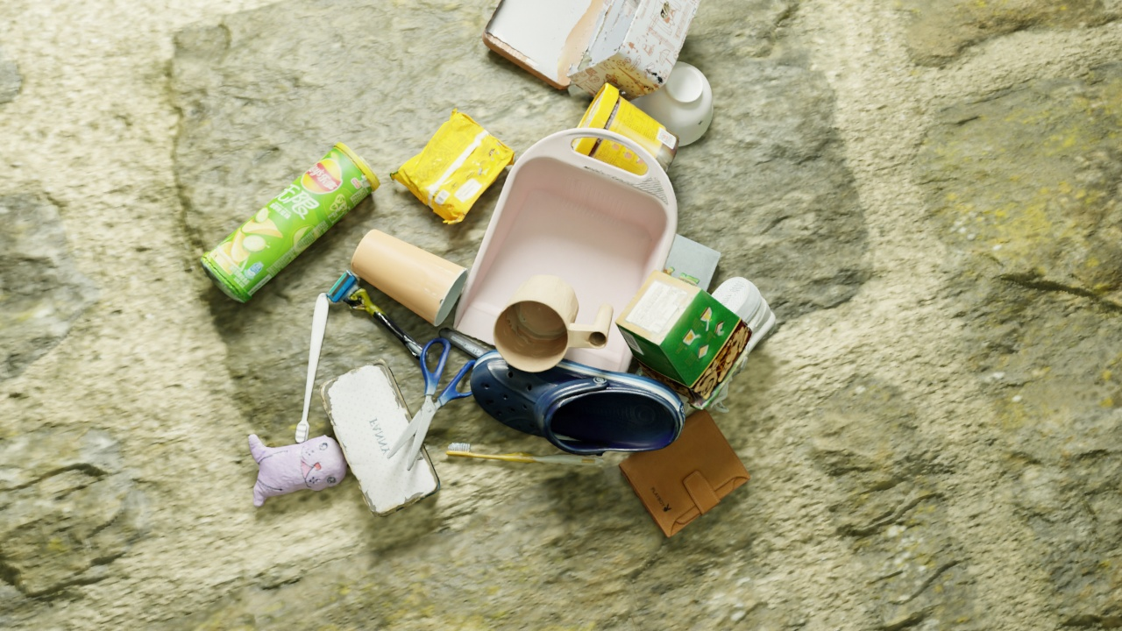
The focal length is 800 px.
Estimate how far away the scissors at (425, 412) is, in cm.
93.0
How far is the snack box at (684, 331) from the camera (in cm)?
90.4
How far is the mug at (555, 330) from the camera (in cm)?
90.3
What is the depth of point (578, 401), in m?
0.860
